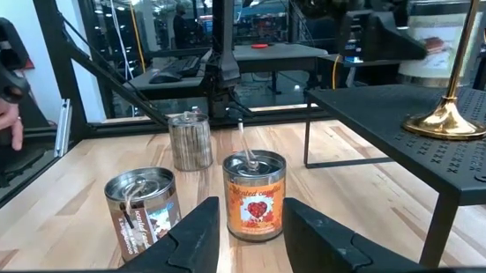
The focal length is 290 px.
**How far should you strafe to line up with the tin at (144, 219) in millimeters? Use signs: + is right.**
-92

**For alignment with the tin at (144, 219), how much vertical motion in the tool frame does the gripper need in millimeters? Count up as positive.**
-103

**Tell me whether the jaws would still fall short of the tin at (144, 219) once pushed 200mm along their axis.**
No

